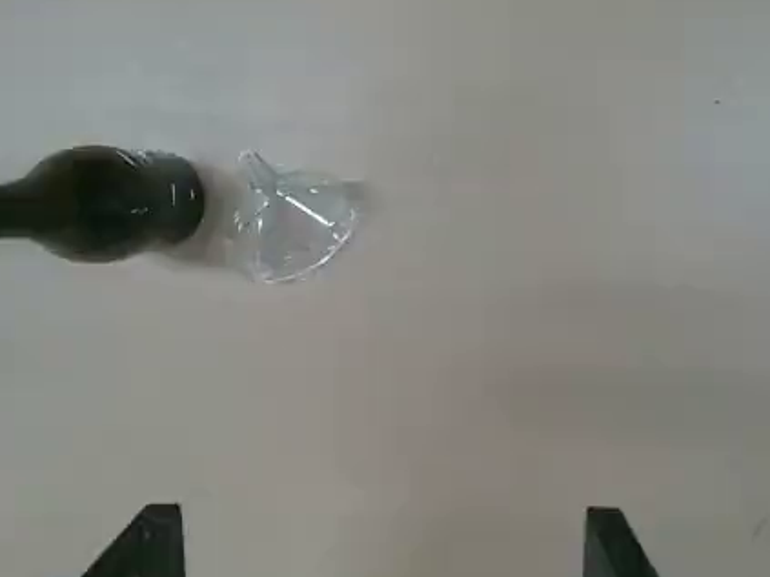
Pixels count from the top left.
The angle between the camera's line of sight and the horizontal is 81 deg.
